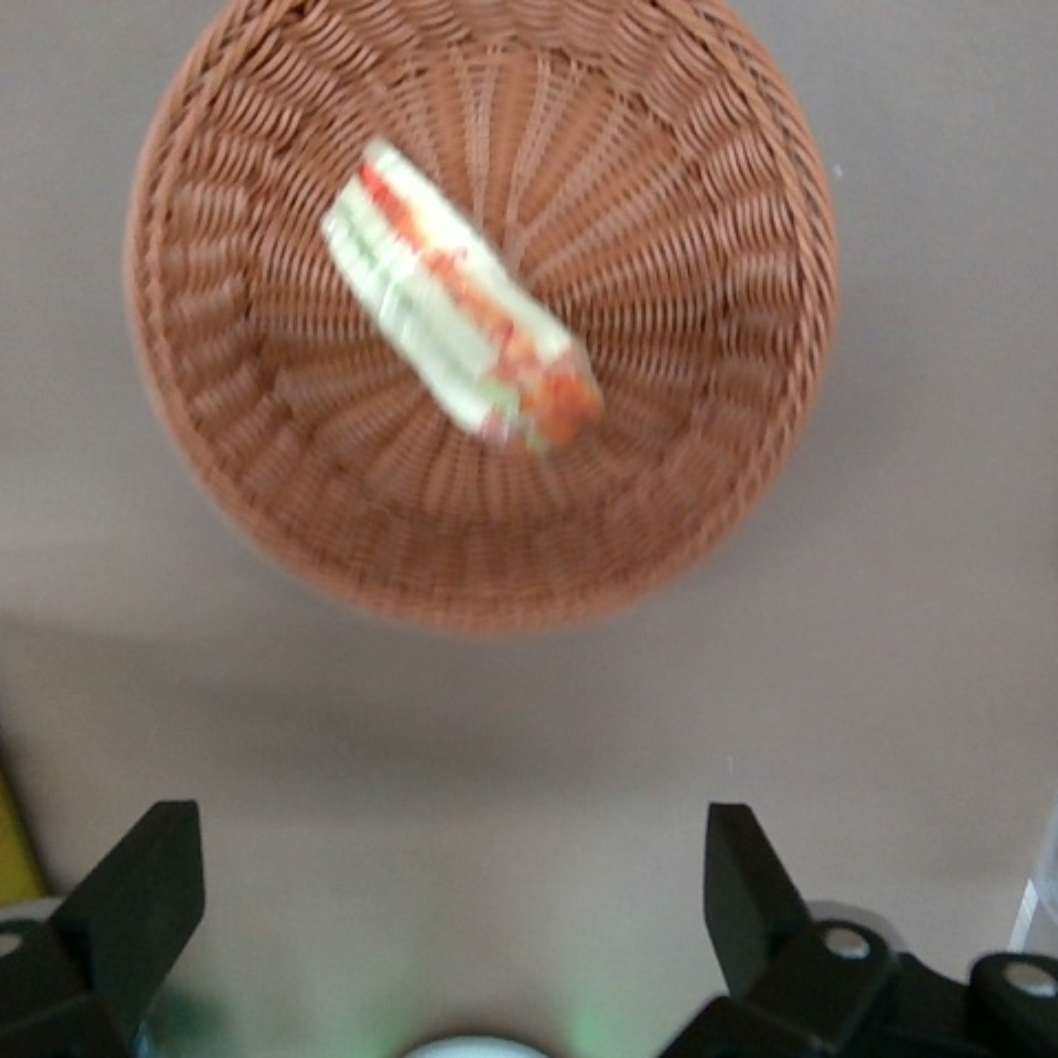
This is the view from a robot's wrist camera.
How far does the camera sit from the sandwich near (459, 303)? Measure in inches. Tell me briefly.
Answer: The distance between the lens and the sandwich near (459, 303) is 12.0 inches.
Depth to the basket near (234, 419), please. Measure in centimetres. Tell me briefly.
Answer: Seen from the camera, the basket near (234, 419) lies at a depth of 39.5 centimetres.
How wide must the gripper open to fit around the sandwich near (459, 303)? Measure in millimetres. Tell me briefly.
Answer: The physical width of the sandwich near (459, 303) comes out to 50 millimetres.
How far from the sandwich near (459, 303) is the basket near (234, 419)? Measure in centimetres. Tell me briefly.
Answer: The Euclidean distance from the basket near (234, 419) to the sandwich near (459, 303) measures 14.6 centimetres.
